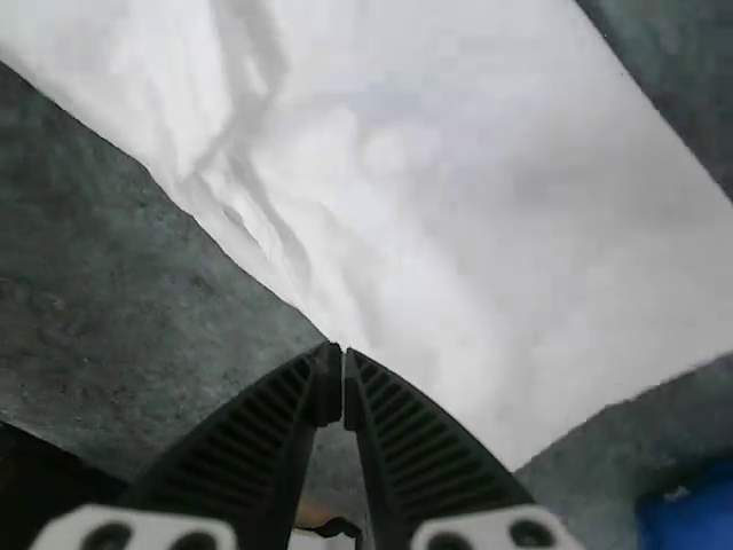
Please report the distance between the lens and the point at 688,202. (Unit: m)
0.189m.
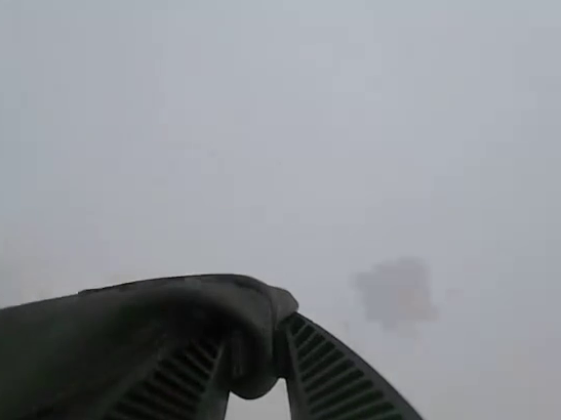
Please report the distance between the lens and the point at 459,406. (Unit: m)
0.393m.
